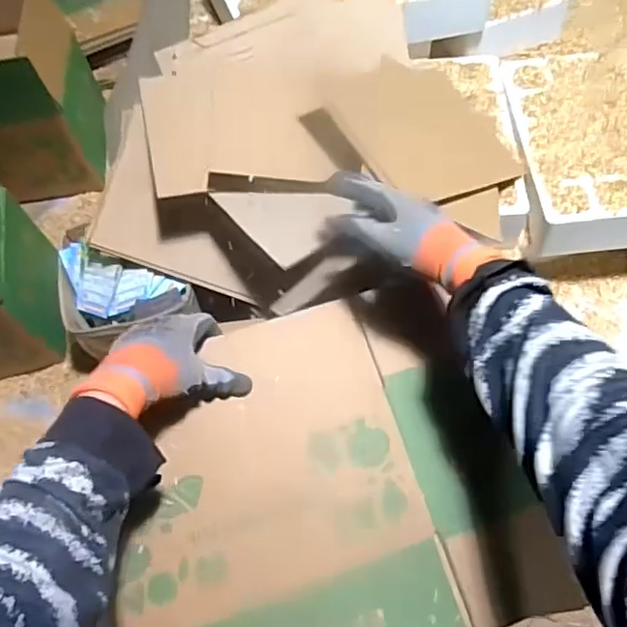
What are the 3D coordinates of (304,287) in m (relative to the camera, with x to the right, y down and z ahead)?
(-0.009, -0.026, 0.643)

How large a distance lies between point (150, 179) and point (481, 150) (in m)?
0.426

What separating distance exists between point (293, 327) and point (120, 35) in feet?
2.536

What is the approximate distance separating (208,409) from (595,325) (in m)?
0.535

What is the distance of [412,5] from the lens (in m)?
0.882

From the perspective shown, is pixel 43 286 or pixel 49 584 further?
pixel 43 286

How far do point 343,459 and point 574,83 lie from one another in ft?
2.067

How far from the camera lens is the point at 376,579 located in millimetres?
548

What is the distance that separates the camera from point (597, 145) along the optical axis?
0.786m

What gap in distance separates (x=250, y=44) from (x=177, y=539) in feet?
1.988

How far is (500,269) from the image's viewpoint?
47.1cm

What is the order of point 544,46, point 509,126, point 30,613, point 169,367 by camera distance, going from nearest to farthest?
point 30,613
point 169,367
point 509,126
point 544,46

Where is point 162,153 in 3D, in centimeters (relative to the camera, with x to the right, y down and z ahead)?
(-18.4, -19.3, 76.0)

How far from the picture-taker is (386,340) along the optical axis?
0.632 m

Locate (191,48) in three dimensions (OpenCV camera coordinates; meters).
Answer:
(-0.155, -0.337, 0.802)

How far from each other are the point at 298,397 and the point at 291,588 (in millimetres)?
177

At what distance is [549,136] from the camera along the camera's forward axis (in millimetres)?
806

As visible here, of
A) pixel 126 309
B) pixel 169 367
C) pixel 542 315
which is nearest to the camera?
pixel 542 315

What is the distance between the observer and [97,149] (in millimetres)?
1035

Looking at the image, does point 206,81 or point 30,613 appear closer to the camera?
point 30,613

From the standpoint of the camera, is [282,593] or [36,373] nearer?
[282,593]

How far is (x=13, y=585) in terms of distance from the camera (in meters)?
0.367

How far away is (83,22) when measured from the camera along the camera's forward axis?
111.0 centimetres
